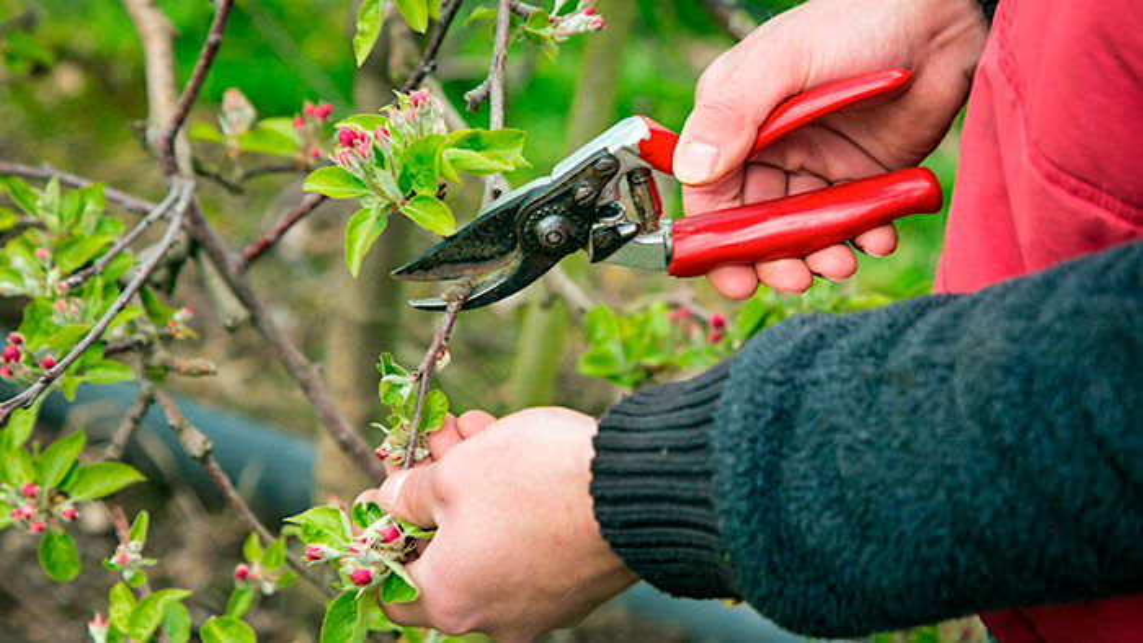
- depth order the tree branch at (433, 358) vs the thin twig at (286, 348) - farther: The thin twig
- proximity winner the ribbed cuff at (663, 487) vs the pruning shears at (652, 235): The ribbed cuff
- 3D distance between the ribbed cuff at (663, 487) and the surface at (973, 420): 102 millimeters
